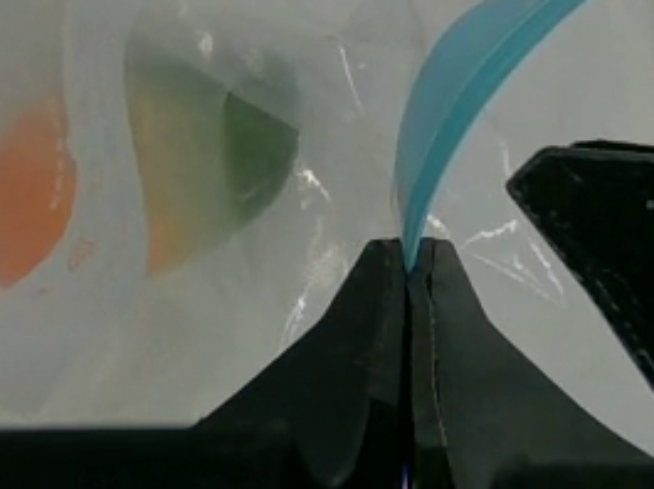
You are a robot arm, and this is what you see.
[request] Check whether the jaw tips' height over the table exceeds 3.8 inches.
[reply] yes
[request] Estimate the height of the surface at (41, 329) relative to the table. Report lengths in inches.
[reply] It's 0.0 inches up.
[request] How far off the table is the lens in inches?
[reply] It's 12.2 inches up.
